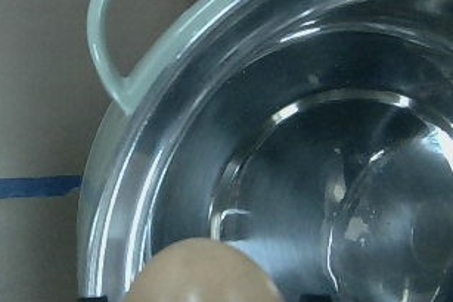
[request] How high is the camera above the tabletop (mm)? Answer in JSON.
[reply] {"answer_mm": 344}
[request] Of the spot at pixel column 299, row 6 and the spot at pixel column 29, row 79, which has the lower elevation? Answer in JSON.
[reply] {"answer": "spot at pixel column 29, row 79"}
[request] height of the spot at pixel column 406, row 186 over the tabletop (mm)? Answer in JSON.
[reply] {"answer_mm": 34}
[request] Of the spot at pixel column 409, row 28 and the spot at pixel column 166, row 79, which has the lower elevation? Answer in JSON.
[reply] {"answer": "spot at pixel column 409, row 28"}
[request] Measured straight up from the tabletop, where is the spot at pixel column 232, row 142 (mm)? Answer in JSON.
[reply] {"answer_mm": 42}
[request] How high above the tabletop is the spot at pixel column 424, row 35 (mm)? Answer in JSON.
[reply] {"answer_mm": 64}
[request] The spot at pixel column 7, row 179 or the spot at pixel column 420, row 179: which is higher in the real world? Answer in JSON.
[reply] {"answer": "spot at pixel column 420, row 179"}
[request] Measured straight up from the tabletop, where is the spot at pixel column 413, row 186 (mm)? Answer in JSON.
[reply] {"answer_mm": 35}
